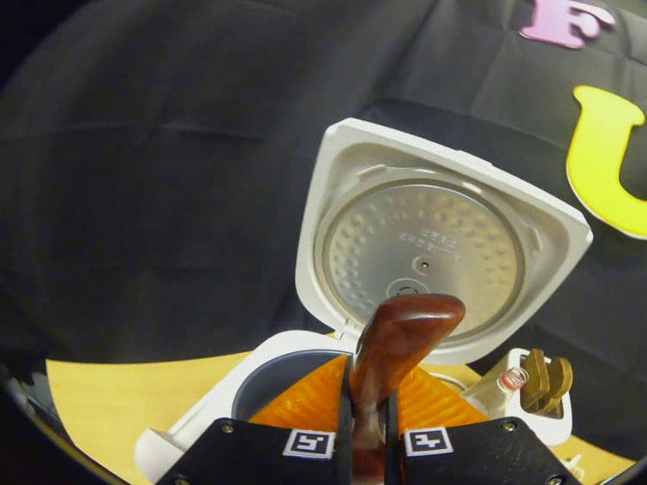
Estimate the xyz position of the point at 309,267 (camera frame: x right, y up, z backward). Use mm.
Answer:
(-13, -27, -256)

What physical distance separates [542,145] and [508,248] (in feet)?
1.417

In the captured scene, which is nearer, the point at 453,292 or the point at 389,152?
the point at 389,152

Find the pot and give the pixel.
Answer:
(278,380)

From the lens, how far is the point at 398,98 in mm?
640

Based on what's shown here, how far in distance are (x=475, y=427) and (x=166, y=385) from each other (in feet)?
1.966

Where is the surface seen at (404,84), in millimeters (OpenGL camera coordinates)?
(206, 499, -622)

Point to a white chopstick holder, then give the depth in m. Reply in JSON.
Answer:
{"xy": [530, 404], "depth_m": 0.205}

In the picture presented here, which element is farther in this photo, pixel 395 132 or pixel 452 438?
pixel 395 132

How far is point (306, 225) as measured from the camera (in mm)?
233

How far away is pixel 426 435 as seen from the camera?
0.060m

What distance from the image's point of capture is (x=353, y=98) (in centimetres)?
67.2

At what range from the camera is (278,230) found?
0.752m

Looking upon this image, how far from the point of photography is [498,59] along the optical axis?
0.428 meters

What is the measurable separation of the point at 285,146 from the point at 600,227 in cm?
74.8

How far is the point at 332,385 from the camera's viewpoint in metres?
0.106

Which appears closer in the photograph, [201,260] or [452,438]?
[452,438]

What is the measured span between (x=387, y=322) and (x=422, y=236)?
0.149 meters

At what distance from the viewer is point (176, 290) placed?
765mm

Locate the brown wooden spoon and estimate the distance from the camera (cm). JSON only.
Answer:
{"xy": [408, 330], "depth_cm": 7.3}
